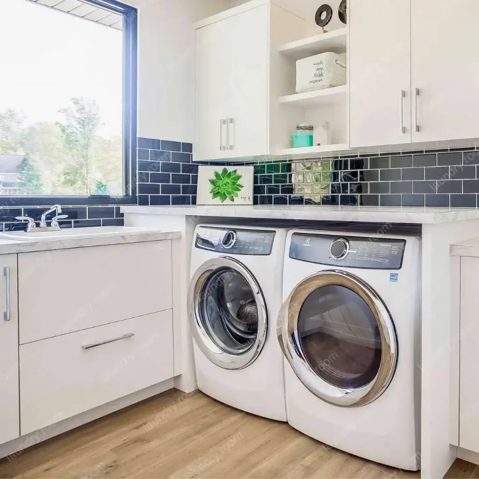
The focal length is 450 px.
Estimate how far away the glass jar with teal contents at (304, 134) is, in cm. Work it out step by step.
Opposite edges: (301, 124), (301, 147)
True size ≈ 13.4 cm
Apparent size = 147 − 124 = 23 px
Depth = focal length × true size ÷ apparent size = 450 × 13.4 ÷ 23 = 262.2 cm
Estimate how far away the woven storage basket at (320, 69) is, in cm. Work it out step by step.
Opposite edges: (295, 75), (346, 66)
True size ≈ 28.1 cm
Apparent size = √((346 − 295)² + (75 − 66)²) = 52 px
Depth = focal length × true size ÷ apparent size = 450 × 28.1 ÷ 52 = 243.2 cm
